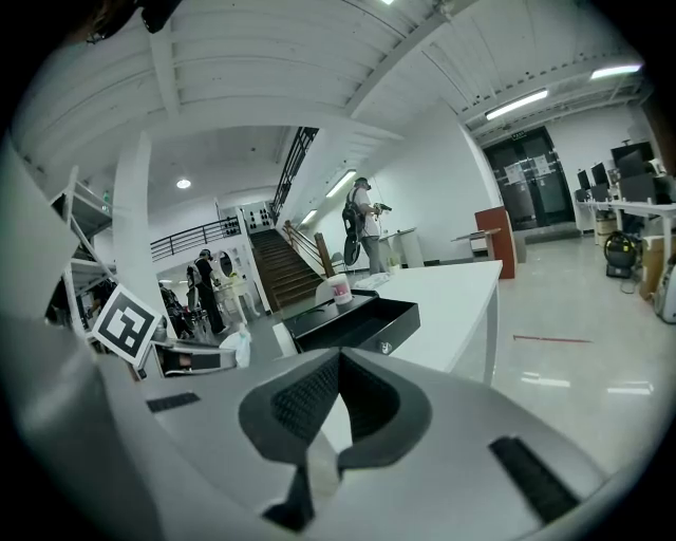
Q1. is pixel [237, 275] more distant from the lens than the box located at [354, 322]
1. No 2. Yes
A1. 2.

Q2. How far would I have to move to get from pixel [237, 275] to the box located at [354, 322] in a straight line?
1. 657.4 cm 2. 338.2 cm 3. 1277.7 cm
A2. 2.

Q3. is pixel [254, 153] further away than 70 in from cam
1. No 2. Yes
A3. 2.

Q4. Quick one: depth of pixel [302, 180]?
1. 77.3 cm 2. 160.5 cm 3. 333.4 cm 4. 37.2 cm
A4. 3.

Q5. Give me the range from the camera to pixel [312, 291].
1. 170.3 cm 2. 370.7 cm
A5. 2.

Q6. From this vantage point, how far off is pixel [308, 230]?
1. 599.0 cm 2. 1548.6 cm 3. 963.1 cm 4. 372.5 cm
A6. 1.

